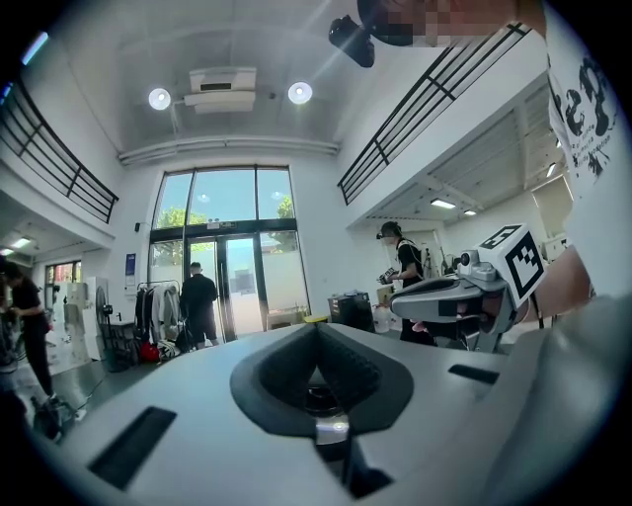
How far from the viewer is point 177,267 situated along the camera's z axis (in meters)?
2.989
